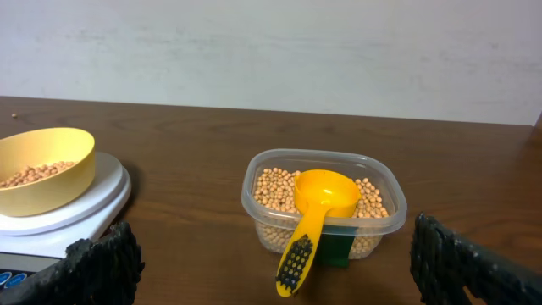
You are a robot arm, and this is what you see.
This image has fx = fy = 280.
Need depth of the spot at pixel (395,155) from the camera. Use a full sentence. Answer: Along the camera's viewing axis, the spot at pixel (395,155) is 48.0 centimeters out.
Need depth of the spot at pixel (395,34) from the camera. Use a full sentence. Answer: Along the camera's viewing axis, the spot at pixel (395,34) is 52.9 centimeters out.
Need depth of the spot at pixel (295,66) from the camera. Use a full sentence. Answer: Along the camera's viewing axis, the spot at pixel (295,66) is 56.8 centimeters out.
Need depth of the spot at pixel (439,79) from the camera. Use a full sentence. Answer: Along the camera's viewing axis, the spot at pixel (439,79) is 56.9 centimeters out.
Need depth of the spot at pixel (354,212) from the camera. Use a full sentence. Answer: Along the camera's viewing axis, the spot at pixel (354,212) is 26.5 centimeters out.
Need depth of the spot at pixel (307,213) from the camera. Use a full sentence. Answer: Along the camera's viewing axis, the spot at pixel (307,213) is 23.9 centimeters out.
